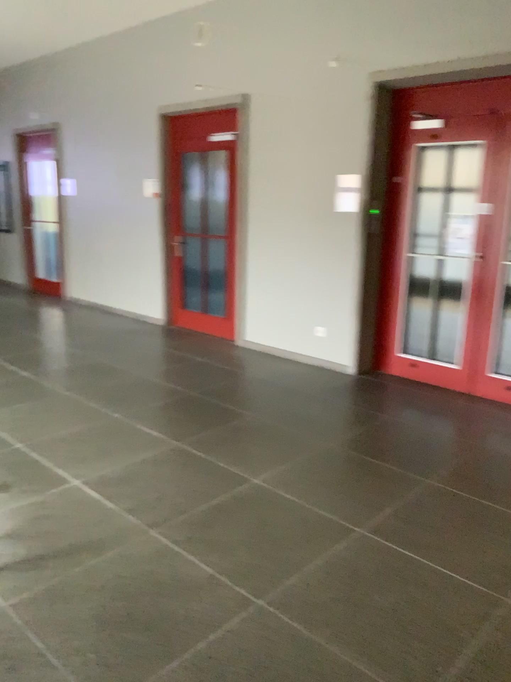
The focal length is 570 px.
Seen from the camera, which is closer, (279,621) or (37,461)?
(279,621)

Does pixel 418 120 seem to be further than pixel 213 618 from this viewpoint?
Yes

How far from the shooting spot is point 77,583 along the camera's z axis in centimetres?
225

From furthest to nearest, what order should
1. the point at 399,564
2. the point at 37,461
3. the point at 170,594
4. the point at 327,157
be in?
1. the point at 327,157
2. the point at 37,461
3. the point at 399,564
4. the point at 170,594

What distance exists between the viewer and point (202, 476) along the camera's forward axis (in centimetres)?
315

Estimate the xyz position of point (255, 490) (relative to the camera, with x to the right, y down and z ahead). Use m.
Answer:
(0.01, 0.83, 3.01)

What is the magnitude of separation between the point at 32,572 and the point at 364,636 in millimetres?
1330

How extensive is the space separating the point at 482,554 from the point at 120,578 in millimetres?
1553

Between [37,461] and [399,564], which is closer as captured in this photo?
[399,564]

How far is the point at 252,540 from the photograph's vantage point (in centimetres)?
256

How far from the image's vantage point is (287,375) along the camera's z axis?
16.2ft

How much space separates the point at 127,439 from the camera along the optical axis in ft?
11.8

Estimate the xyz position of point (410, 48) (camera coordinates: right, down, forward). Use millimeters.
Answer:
(1172, -2150, 4289)

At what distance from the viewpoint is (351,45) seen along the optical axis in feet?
15.1

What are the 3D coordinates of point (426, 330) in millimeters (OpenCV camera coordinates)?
(1470, -27, 4879)

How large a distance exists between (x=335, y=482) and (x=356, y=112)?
3.09 metres

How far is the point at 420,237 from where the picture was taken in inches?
187

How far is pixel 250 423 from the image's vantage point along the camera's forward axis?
153 inches

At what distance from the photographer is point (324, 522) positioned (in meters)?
2.72

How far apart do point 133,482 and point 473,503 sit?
1.79 metres

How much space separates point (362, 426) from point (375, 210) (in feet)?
6.21

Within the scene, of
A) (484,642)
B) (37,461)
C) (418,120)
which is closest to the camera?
(484,642)

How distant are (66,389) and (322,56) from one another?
346 cm
